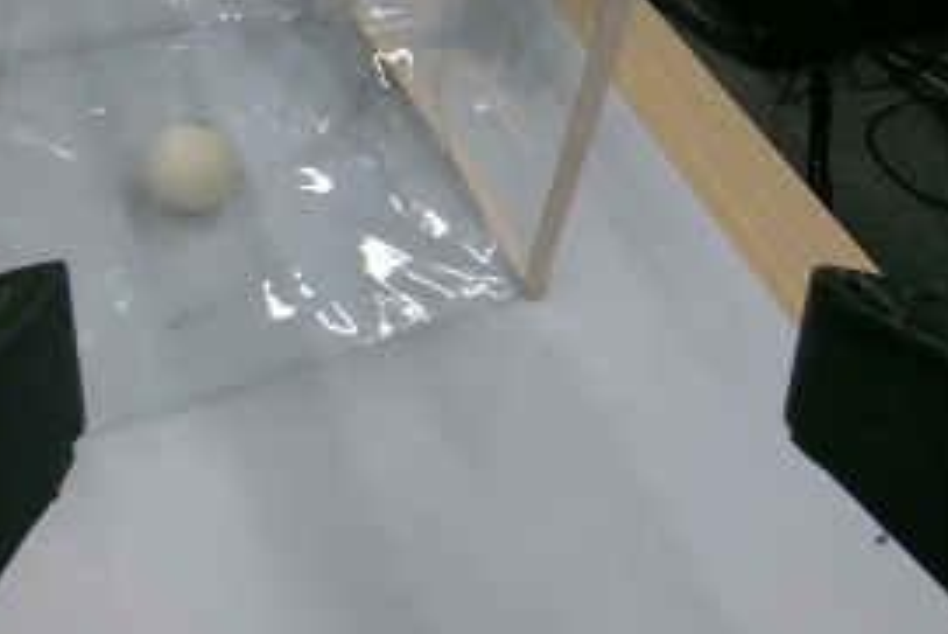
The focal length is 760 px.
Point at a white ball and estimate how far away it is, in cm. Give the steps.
Pixel: (194, 159)
Edges: (192, 120), (192, 211)
Size in pixels = 211 - 120 = 91 px
Physical size ≈ 4.0 cm
Distance = focal length × physical size / size in pixels = 760 × 4.0 / 91 = 33.4 cm
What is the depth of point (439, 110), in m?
0.402
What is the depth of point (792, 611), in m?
0.287
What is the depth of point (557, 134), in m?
0.413
